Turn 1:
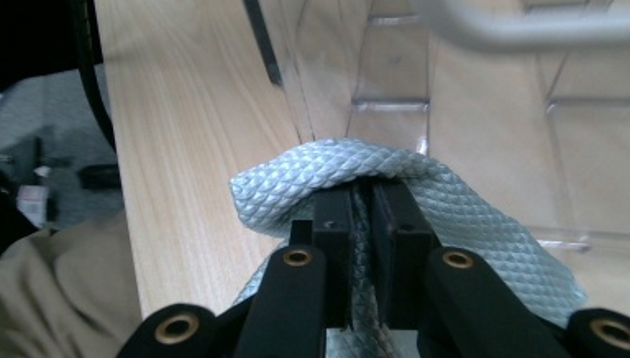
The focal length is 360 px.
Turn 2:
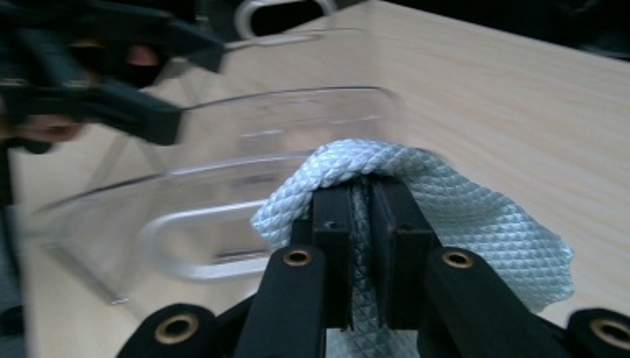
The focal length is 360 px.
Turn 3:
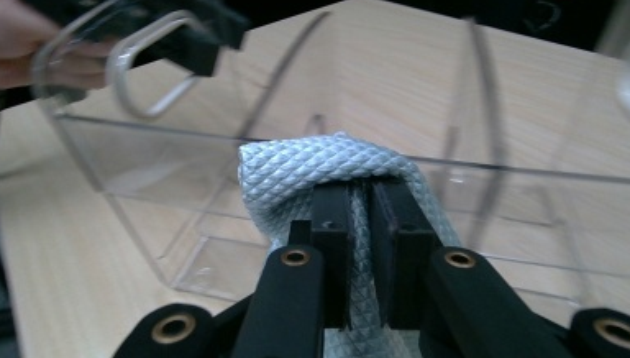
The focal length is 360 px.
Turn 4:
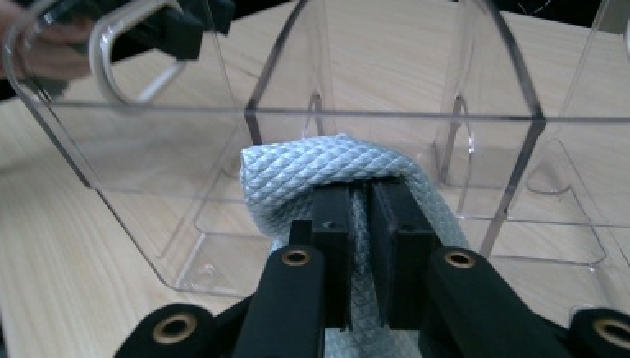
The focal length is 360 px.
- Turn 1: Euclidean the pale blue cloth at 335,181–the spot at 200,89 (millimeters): 163
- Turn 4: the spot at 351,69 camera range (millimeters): 391
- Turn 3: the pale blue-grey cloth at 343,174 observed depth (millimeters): 93
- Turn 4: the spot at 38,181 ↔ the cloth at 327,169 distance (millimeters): 302
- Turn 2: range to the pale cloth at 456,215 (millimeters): 104
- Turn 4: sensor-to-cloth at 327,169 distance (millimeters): 94
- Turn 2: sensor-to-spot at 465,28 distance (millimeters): 511
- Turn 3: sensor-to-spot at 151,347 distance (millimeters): 52
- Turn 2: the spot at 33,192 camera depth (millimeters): 362
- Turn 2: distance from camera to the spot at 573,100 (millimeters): 353
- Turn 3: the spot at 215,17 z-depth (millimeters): 242
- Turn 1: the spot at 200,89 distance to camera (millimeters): 224
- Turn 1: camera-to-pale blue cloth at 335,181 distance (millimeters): 92
